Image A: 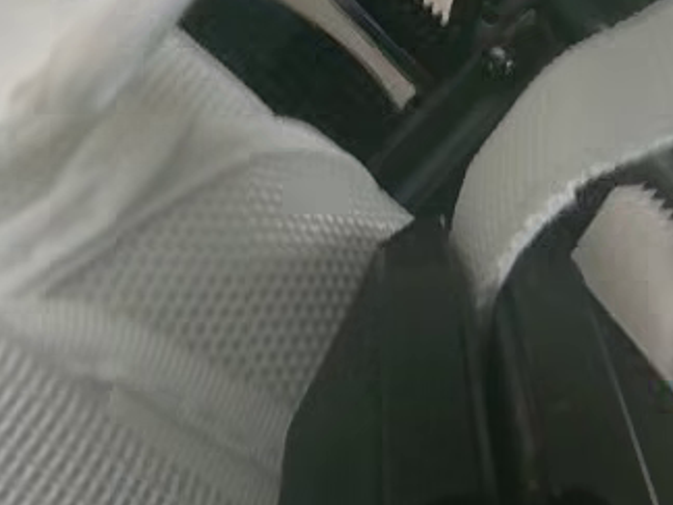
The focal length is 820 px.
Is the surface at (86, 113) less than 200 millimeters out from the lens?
Yes.
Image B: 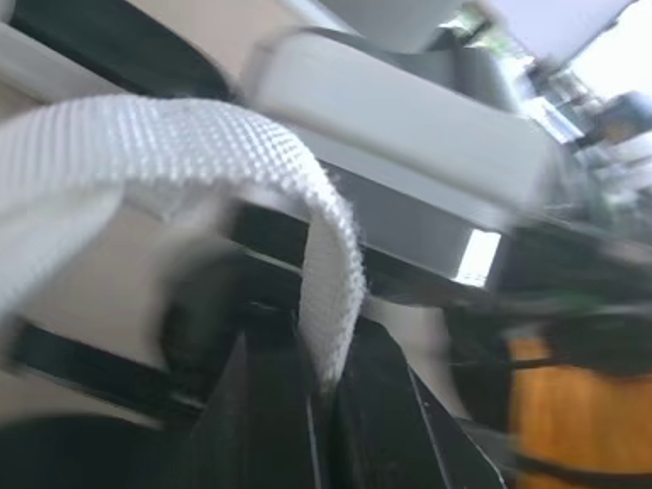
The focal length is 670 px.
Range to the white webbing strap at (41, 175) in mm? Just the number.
60
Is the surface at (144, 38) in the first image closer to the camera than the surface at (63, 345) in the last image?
Yes.
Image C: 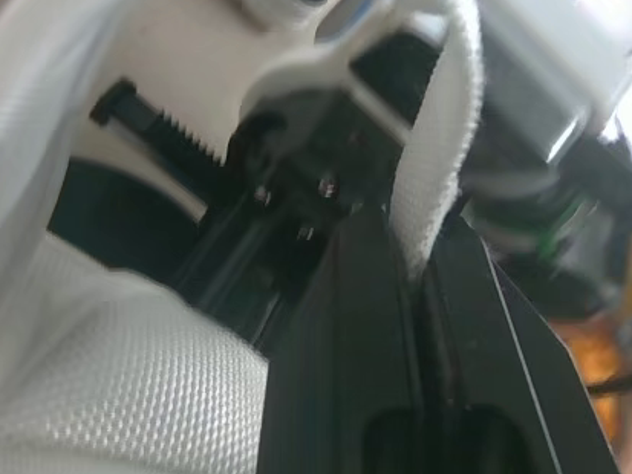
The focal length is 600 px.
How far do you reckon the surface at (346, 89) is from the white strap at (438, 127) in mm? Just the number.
90
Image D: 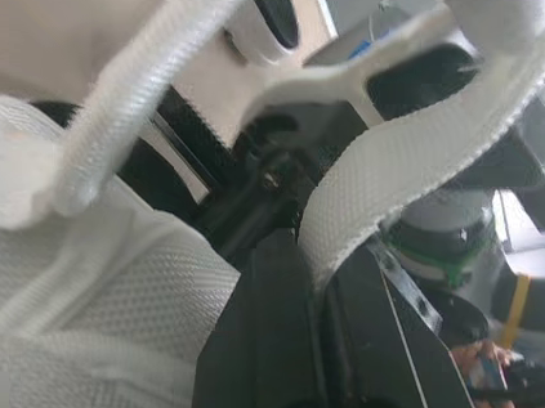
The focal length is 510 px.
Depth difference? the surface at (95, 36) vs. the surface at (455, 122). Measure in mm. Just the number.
129
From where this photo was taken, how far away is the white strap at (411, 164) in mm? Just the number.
72
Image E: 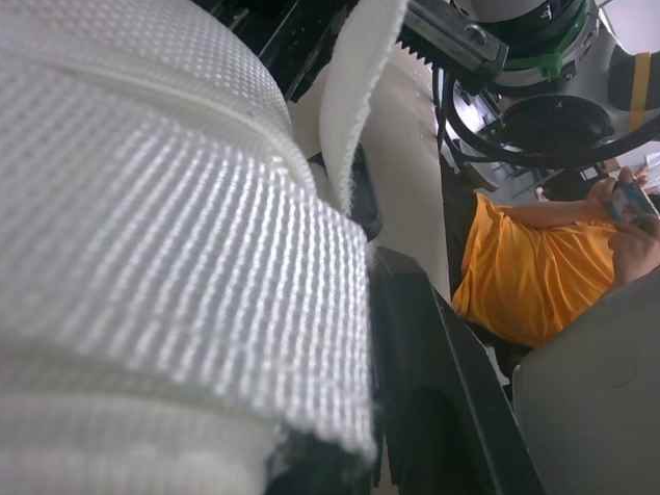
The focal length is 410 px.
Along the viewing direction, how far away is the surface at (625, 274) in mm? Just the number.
829
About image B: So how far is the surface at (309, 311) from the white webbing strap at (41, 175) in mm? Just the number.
37
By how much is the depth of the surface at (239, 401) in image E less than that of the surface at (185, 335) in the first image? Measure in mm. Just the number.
23
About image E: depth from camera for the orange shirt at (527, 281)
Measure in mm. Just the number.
918
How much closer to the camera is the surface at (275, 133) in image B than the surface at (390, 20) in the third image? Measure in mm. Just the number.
61
